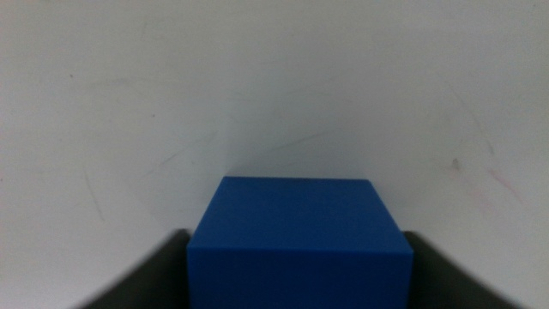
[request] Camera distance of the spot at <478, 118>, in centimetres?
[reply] 13.2 centimetres
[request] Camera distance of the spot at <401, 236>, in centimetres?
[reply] 9.9 centimetres
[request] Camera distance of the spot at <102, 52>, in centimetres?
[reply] 13.0 centimetres
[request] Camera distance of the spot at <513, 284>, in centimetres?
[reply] 14.6 centimetres
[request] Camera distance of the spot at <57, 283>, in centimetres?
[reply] 15.0 centimetres
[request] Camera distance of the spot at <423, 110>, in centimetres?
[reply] 13.2 centimetres
